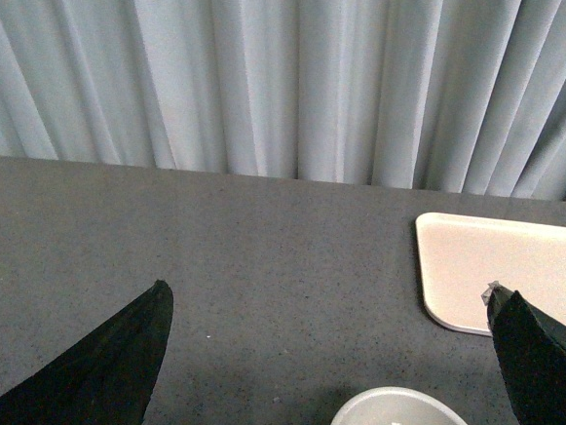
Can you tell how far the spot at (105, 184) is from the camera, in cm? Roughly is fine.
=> 70
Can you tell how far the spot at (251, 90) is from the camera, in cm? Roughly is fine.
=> 62
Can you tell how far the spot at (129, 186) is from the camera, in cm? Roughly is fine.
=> 70
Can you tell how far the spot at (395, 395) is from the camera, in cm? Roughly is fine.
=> 26
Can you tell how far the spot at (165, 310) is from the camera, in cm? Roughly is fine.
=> 10
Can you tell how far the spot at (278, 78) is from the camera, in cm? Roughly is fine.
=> 64
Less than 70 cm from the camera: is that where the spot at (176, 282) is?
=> yes
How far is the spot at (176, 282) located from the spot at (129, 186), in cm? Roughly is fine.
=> 30
